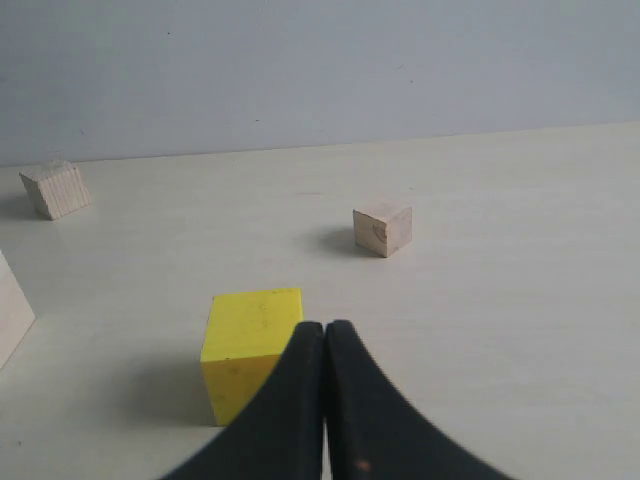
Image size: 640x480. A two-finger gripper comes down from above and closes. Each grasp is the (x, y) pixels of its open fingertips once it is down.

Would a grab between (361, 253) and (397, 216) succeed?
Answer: Yes

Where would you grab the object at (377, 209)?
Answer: [[343, 234], [422, 232]]

